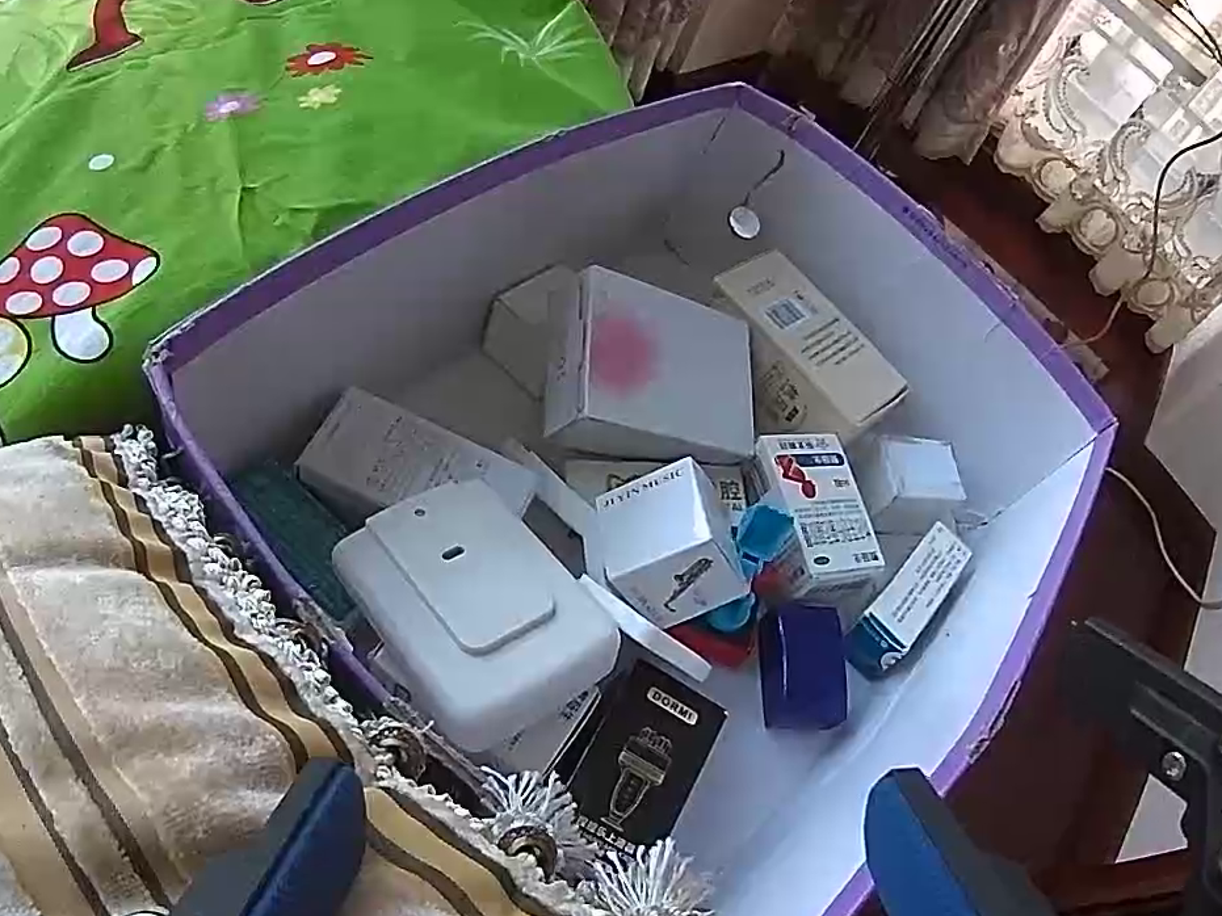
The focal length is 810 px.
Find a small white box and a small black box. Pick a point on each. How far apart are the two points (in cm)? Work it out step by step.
Small white box: pixel (651, 374), depth ≈ 31.4 cm
Small black box: pixel (651, 736), depth ≈ 26.9 cm
Gap in the image plane ≈ 13.3 cm
Depth gap = 31.4 - 26.9 = 4.5 cm
Distance = √(gap in the image plane² + depth gap²) = √(13.3² + 4.5²) = 14.0 cm
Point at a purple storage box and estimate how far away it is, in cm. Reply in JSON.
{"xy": [381, 310], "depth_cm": 27.1}
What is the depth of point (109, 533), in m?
0.144
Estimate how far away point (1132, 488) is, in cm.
119.6
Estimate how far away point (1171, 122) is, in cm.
106.7
